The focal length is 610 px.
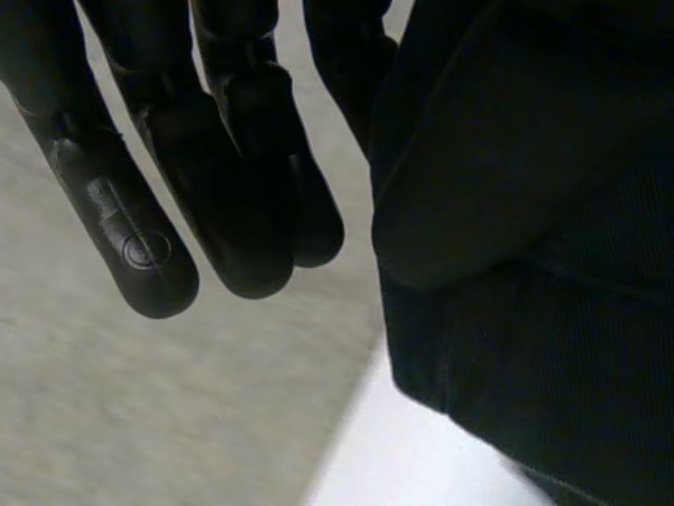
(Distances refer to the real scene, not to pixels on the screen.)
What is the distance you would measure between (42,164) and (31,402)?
21.3 cm

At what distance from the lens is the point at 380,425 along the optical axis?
0.499 metres

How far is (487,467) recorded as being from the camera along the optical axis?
0.333 m

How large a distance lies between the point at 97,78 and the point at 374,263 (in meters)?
0.322

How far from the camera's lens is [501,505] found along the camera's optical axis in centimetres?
30.4

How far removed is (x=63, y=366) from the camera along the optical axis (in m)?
0.523

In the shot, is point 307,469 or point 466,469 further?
point 307,469

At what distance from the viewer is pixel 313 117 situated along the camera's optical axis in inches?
25.28

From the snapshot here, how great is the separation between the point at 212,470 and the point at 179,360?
0.350ft

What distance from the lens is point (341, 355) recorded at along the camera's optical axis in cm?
60.7

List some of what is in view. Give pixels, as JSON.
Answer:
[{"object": "cloth", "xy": [600, 232]}]

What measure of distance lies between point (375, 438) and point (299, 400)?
0.114m

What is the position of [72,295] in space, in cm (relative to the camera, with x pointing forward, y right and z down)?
(53.7, -23.6, 3.8)

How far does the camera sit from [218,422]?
557mm

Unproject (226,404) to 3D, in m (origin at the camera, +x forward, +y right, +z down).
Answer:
(0.562, -0.104, 0.142)

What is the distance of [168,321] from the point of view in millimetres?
559

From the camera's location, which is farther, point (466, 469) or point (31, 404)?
point (31, 404)
